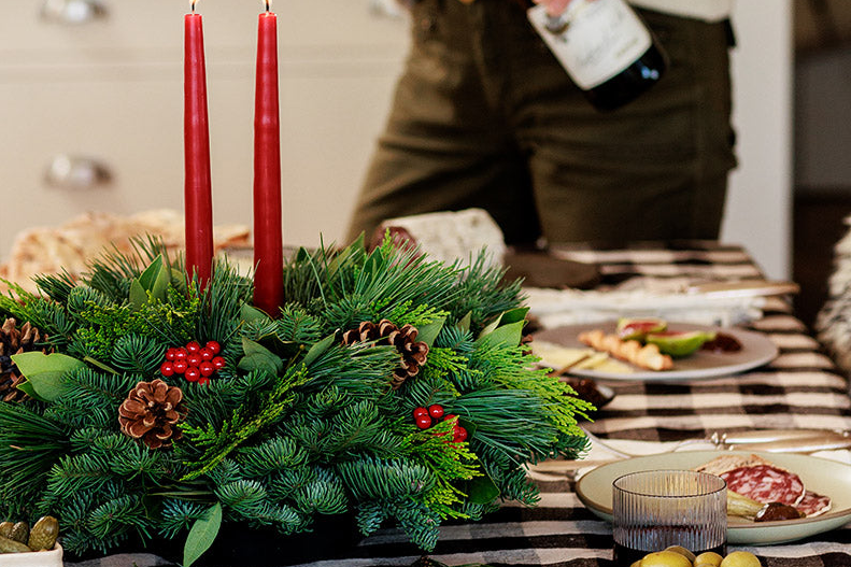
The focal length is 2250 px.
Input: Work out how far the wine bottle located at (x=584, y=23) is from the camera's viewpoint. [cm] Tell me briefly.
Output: Estimated at 206cm.
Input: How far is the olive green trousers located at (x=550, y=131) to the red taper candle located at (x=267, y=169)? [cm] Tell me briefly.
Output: approx 121cm
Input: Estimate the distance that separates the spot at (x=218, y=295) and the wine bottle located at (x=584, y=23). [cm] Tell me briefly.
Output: I get 74cm.
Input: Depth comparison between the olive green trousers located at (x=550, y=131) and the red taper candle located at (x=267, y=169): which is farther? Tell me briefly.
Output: Looks like the olive green trousers.
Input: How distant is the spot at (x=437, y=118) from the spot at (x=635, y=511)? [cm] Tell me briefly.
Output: Roughly 130cm.
